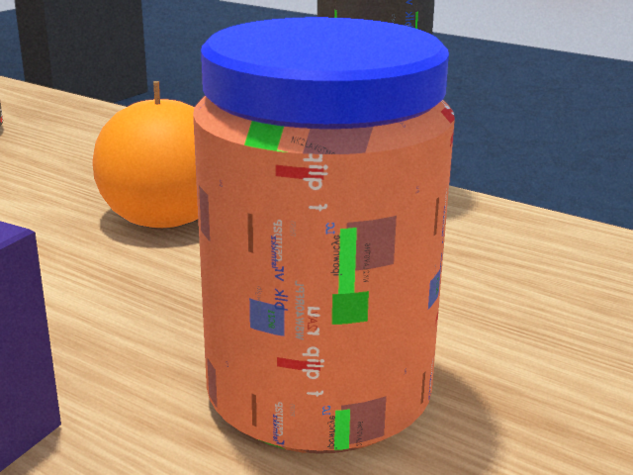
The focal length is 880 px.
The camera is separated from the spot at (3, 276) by 24.2 centimetres.
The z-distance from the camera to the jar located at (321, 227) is 22.9 centimetres.
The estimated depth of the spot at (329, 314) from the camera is 24.1 centimetres.
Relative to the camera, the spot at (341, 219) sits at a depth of 22.9 centimetres.
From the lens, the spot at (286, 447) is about 26.3 centimetres away.
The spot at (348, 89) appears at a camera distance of 21.7 centimetres.
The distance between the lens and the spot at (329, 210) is 22.7 centimetres.
